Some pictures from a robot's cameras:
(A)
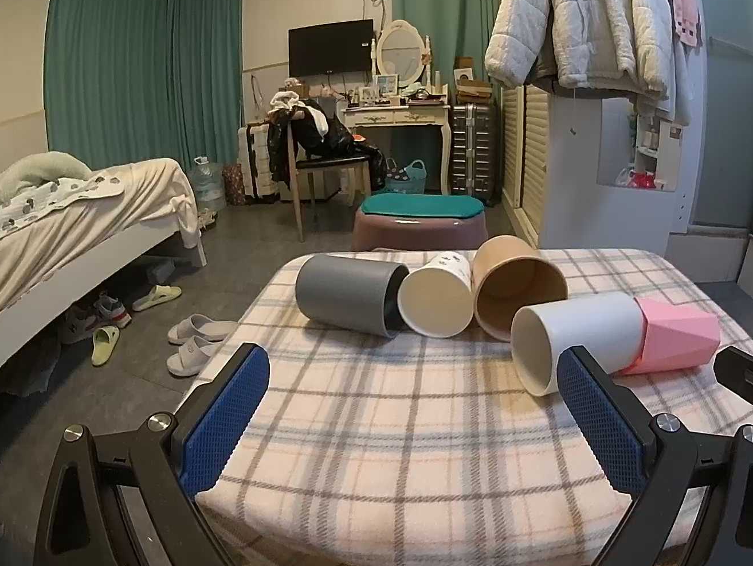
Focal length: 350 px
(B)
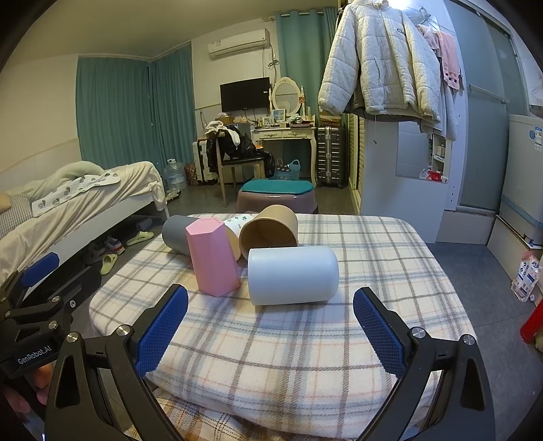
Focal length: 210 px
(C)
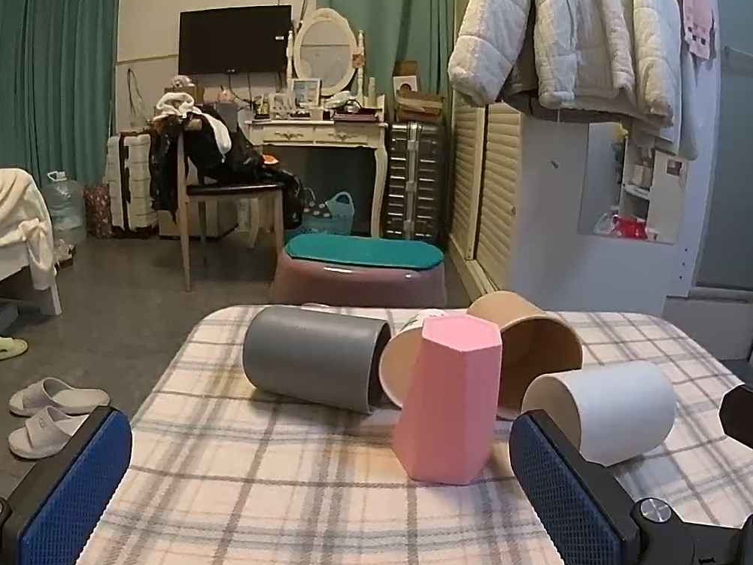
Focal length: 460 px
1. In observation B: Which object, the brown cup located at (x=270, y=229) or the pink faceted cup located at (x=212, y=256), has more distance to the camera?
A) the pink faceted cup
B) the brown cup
B
